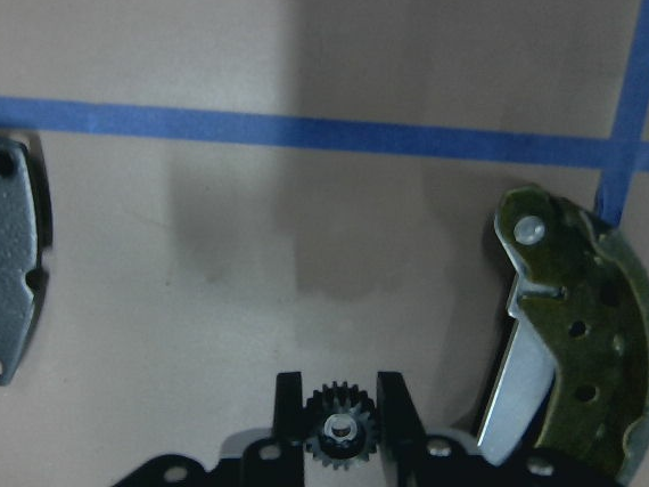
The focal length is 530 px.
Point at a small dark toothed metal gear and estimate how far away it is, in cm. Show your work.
Location: (342, 412)
Edge pixels: (311, 425), (376, 425)
Apparent span = 376 - 311 = 65 px
Physical span: about 1.8 cm
Depth = focal length * physical span / apparent span = 530 * 1.8 / 65 = 14.7 cm
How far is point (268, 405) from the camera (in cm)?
20.2
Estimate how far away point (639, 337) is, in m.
0.163
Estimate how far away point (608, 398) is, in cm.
17.9
